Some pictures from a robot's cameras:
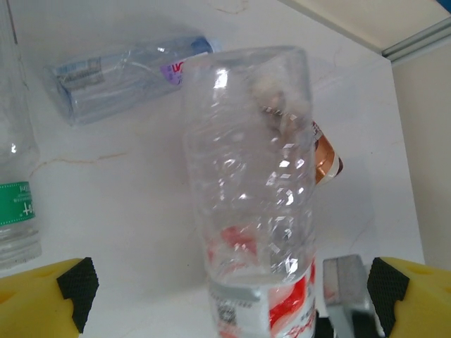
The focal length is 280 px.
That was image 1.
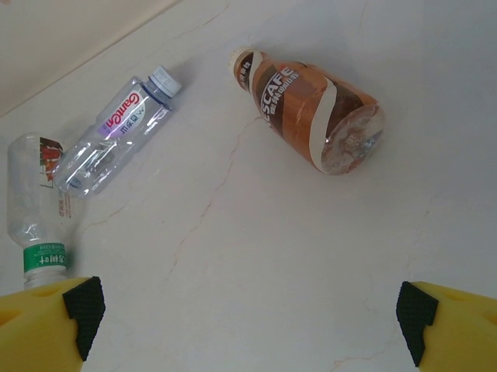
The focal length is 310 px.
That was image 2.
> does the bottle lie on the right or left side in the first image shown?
left
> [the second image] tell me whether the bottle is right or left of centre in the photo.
right
